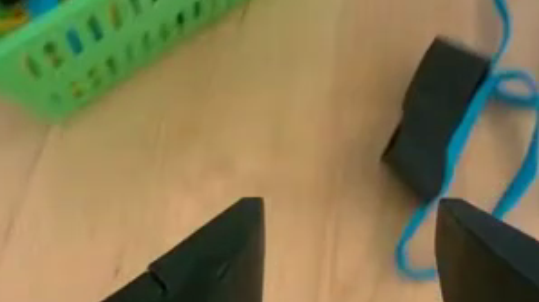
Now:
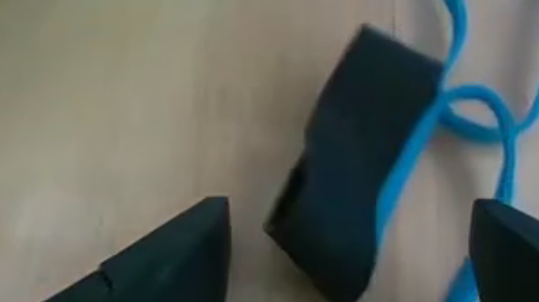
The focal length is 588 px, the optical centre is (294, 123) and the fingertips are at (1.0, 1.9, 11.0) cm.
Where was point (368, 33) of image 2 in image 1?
[438, 42]
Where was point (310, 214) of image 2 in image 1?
[403, 151]
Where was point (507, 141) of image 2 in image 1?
[538, 109]
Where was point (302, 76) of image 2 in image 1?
[399, 71]
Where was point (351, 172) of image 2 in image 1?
[428, 127]
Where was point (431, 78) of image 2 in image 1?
[482, 69]
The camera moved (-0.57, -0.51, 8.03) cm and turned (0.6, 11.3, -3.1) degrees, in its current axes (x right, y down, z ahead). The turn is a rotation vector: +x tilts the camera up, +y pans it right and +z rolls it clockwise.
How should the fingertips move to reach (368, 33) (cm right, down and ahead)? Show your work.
Match in image 1: (438, 42)
Lens distortion: small
With the camera's turn undone = (438, 42) rotated by (-0.6, -11.3, 3.1) degrees = (323, 55)
Shift in x = 323 - 368 = -45 px
Pixels from centre = 323 - 294 = 29 px
Depth = (focal length * move right - pixels from centre * move ahead) / shift = (588 * (-0.57) - 29 * 8.03) / (-45) = (-335.16 - 232.87) / (-45) = -568.03 / (-45) = 12.6 cm
Right of the camera = (x - centre x) * depth / focal length = (368 - 294) * 12.6 / 588 = 1.6 cm
Down from the camera = (y - centre y) * depth / focal length = (33 - 123) * 12.6 / 588 = -1.9 cm
Offset = (right, down, depth) - fingertips = (1.6, -1.9, 12.6) - (1.0, 1.9, 11.0) = (0.6, -3.8, 1.6) cm
Between the fingers? no
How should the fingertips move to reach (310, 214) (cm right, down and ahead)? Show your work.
Match in image 1: (403, 151)
Lens distortion: small
With the camera's turn undone = (403, 151) rotated by (-0.6, -11.3, 3.1) degrees = (284, 159)
Shift in y = 159 - 214 = -55 px
Pixels from centre = 159 - 123 = 36 px
Depth = (focal length * move down - pixels from centre * move ahead) / shift = (588 * (-0.51) - 36 * 8.03) / (-55) = (-299.88 - 289.08) / (-55) = -588.96 / (-55) = 10.7 cm
Right of the camera = (x - centre x) * depth / focal length = (310 - 294) * 10.7 / 588 = 0.3 cm
Down from the camera = (y - centre y) * depth / focal length = (214 - 123) * 10.7 / 588 = 1.7 cm
Offset = (right, down, depth) - fingertips = (0.3, 1.7, 10.7) - (1.0, 1.9, 11.0) = (-0.7, -0.2, -0.3) cm
Between the fingers? yes
